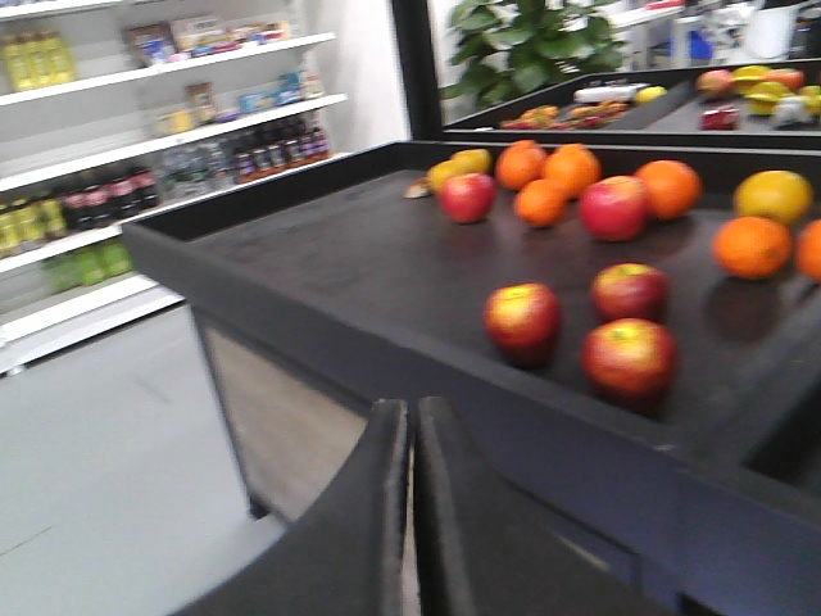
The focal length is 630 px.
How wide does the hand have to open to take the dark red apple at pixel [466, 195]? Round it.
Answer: I'd estimate 10 centimetres.
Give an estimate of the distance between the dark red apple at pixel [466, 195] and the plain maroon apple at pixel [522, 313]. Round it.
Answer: Somewhere around 51 centimetres.
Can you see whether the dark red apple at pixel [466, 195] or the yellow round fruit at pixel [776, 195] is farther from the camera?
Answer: It would be the dark red apple.
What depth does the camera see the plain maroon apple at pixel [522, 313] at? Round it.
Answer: 61 centimetres.
